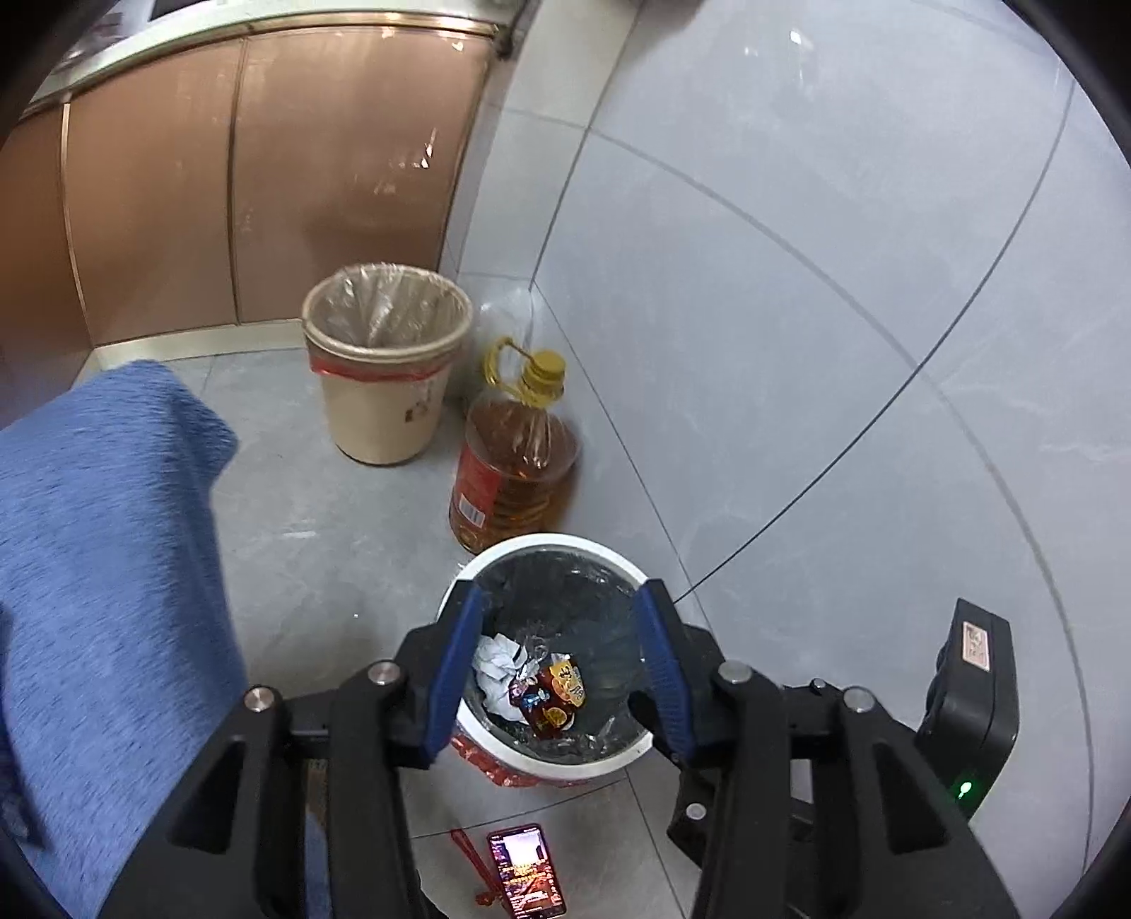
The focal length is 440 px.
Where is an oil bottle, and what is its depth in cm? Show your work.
Pixel: (517, 460)
Opposite edges: (465, 437), (570, 468)
Span in pixels = sqrt((570 - 465)^2 + (468 - 437)^2) = 109 px
Actual span: about 14.6 cm
Depth = focal length * actual span / span in pixels = 440 * 14.6 / 109 = 58.9 cm
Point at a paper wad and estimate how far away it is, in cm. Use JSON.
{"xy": [499, 662], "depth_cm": 50.5}
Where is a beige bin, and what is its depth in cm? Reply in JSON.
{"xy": [386, 368], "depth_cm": 54.9}
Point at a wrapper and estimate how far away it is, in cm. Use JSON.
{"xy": [559, 697], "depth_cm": 48.3}
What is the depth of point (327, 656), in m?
0.522
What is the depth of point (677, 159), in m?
0.370
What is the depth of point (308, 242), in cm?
66.7
